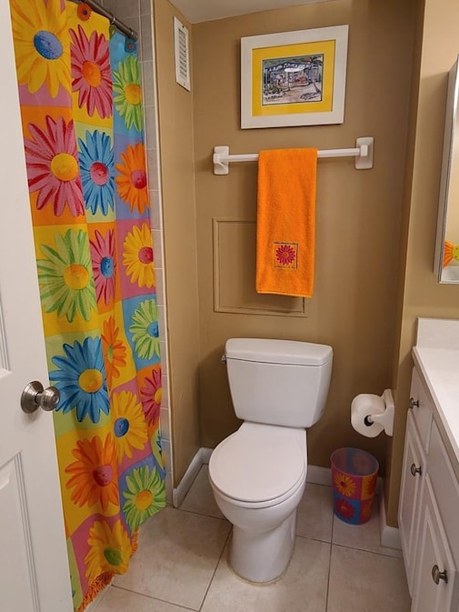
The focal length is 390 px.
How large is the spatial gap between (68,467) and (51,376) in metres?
0.32

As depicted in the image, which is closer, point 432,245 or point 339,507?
point 432,245

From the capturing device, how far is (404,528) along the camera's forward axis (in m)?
1.46

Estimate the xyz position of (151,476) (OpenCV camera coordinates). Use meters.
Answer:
(-0.32, 0.70, 1.66)

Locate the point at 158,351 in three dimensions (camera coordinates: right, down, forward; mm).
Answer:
(-302, 191, 1688)

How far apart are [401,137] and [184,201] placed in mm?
957

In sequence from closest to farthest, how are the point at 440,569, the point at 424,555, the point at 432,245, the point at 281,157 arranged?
1. the point at 440,569
2. the point at 424,555
3. the point at 432,245
4. the point at 281,157

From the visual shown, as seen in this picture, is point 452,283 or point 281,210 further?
point 281,210

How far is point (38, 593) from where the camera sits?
0.93 meters

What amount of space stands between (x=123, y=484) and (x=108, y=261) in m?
0.86

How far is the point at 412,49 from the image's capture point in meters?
1.48

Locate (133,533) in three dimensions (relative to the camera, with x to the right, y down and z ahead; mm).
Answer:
(-381, 895, 1603)

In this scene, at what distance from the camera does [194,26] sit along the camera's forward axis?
5.60 feet

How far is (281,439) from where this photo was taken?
1.66m

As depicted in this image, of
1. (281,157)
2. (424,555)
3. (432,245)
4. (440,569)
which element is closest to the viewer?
(440,569)

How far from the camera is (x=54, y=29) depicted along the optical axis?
104 cm

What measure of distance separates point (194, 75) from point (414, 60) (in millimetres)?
931

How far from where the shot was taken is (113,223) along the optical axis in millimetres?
1341

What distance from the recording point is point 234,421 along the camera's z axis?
6.91ft

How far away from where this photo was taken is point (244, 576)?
5.07ft

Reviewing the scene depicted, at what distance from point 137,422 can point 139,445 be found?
10 cm

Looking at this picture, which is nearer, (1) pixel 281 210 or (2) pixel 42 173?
(2) pixel 42 173

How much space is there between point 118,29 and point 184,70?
38cm
